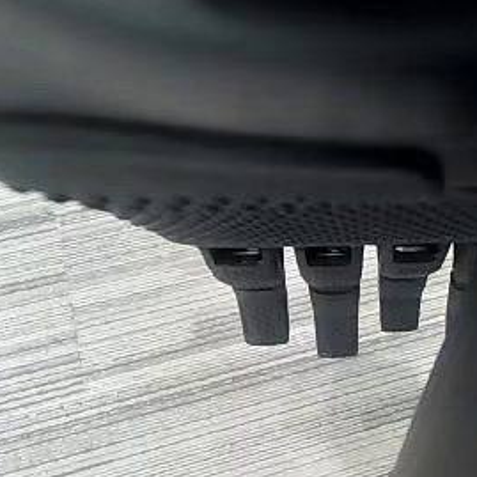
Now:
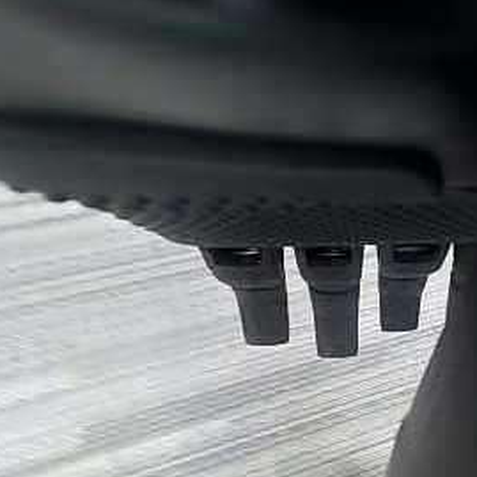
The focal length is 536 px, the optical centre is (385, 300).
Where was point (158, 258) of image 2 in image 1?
hidden
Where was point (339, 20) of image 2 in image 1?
on the gripper
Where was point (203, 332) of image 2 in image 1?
hidden
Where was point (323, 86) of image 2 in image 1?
on the gripper
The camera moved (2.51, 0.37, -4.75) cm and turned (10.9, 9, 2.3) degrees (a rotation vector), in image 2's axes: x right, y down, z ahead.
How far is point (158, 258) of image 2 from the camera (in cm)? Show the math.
In image 1: hidden, so can't triangulate
Depth ≈ 58.2 cm
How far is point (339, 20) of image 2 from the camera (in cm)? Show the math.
In image 1: it moves with the camera, so can't triangulate
Depth ≈ 4.8 cm
